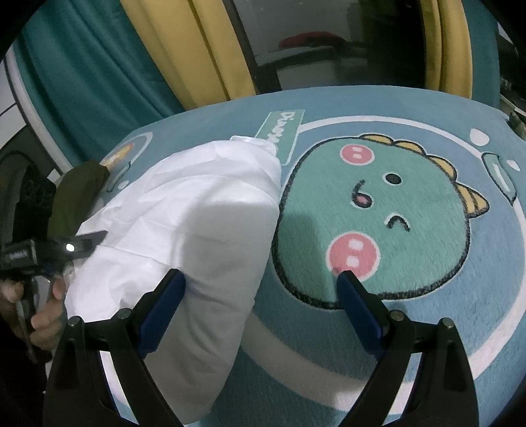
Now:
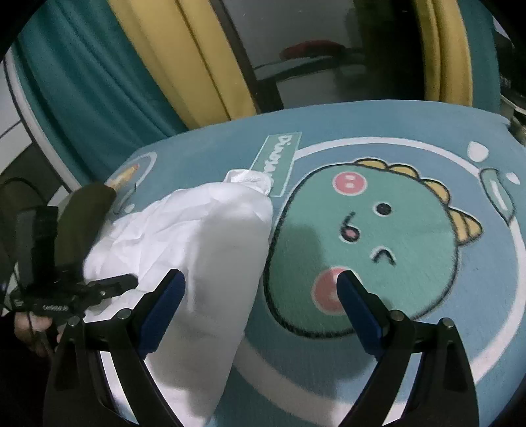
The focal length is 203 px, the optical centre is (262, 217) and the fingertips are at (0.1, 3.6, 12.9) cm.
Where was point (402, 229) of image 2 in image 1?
[414, 197]
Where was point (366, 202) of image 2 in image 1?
[375, 172]
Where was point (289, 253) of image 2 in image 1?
[299, 218]
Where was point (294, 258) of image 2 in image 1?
[304, 223]
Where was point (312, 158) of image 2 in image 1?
[316, 132]
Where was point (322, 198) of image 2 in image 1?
[330, 166]
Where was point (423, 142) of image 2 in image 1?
[427, 123]
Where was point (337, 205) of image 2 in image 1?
[346, 173]
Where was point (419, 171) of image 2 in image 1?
[424, 148]
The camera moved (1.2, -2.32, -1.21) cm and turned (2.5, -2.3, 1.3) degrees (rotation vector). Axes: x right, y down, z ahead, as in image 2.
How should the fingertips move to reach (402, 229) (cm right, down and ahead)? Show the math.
Same point in image 1: (414, 197)
Lens distortion: too large to triangulate
Depth ~ 13.7 cm
Right of the camera ~ 11.6 cm
Down from the camera ~ 1.0 cm
From the fingertips = (right, down, depth) - fingertips = (11.6, 1.0, 13.7) - (0.1, 3.6, 12.9) = (11.5, -2.6, 0.8) cm
Between the fingers? no
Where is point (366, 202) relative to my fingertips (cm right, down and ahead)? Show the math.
Same point in image 1: (375, 172)
Lens distortion: too large to triangulate
Depth ~ 16.9 cm
Right of the camera ~ 9.6 cm
Down from the camera ~ -1.4 cm
From the fingertips = (right, down, depth) - fingertips = (9.6, -1.4, 16.9) - (0.1, 3.6, 12.9) = (9.5, -5.0, 4.0) cm
Between the fingers? no
